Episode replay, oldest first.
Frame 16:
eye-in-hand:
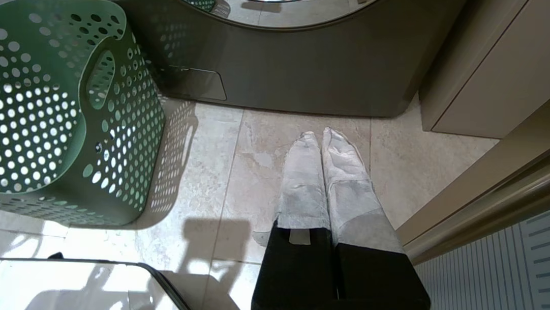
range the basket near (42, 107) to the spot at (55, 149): 9.8cm
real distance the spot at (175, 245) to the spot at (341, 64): 52.1cm
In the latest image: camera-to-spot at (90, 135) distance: 50.9cm
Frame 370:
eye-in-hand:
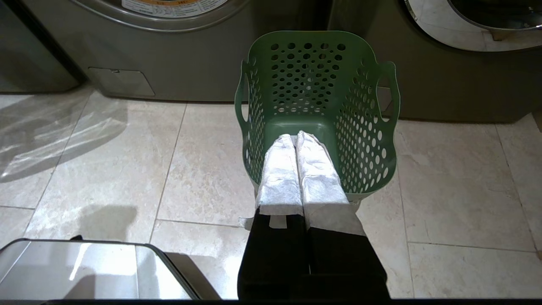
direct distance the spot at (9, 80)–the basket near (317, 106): 95.0cm
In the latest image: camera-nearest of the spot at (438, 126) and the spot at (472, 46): the spot at (472, 46)
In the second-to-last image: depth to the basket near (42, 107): 74.1cm
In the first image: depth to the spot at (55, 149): 77.5cm
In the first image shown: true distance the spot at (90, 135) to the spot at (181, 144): 32.7cm
